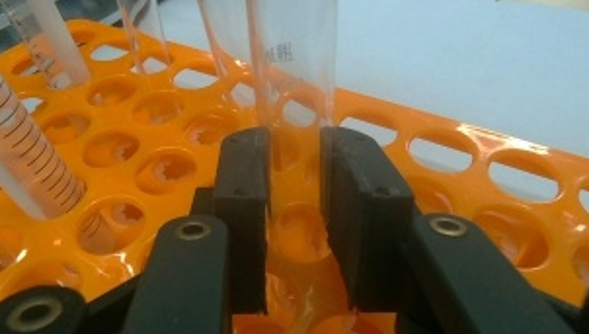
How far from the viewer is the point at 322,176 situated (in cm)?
8.9

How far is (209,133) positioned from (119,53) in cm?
6.7

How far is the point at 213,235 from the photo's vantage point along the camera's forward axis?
70mm

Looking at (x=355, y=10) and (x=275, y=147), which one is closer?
(x=275, y=147)

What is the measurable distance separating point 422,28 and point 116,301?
26.7cm

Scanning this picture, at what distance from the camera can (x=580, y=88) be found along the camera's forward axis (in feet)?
0.756

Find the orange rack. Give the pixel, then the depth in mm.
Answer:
[476, 190], 117 mm

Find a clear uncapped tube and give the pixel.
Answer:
(295, 61)

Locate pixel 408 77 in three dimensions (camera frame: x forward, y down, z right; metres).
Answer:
(0.241, -0.050, 0.063)

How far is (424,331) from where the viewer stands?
0.240 ft

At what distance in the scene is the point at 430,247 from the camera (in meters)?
0.069

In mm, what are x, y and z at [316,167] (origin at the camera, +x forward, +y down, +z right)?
(87, 0, 4)

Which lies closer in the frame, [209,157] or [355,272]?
[355,272]

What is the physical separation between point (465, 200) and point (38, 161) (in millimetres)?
110

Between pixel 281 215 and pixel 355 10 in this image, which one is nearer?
pixel 281 215

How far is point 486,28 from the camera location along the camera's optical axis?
0.279 meters

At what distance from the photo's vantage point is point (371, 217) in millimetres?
77

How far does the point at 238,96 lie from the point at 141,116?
3.4cm

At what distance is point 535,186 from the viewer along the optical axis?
0.593 feet
